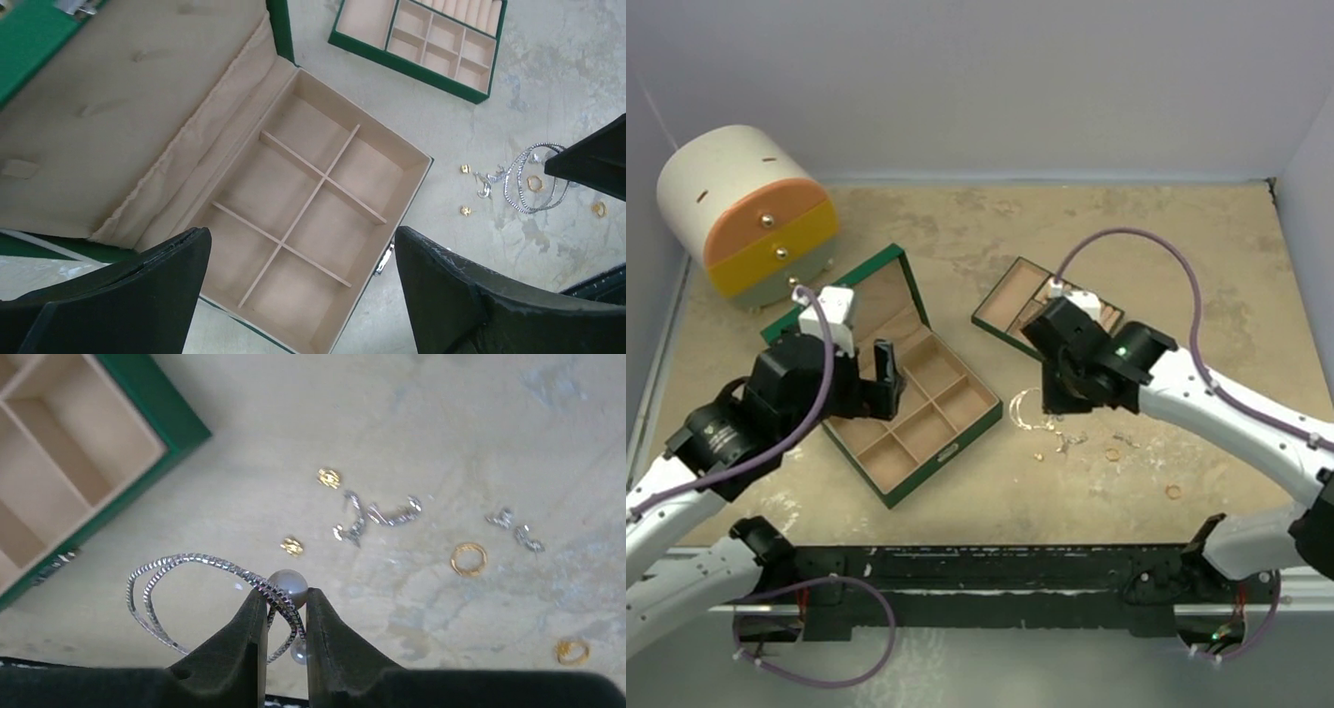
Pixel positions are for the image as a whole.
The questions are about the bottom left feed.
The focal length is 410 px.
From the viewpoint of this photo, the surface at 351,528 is 27.0 cm away.
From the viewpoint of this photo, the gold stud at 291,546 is 27.5 cm away.
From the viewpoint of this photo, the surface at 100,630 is 31.2 cm away.
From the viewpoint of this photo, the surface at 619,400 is 23.4 cm away.
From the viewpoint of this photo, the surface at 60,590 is 30.2 cm away.
